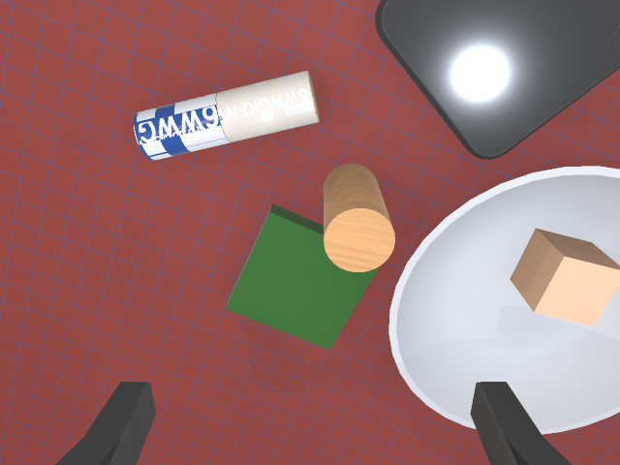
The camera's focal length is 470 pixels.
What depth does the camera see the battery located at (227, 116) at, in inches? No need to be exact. 6
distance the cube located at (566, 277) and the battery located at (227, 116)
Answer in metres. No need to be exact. 0.14
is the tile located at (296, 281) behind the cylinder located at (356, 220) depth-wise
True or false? True
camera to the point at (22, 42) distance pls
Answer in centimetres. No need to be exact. 17
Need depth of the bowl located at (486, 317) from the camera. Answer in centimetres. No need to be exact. 21
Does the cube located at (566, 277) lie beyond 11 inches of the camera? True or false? False
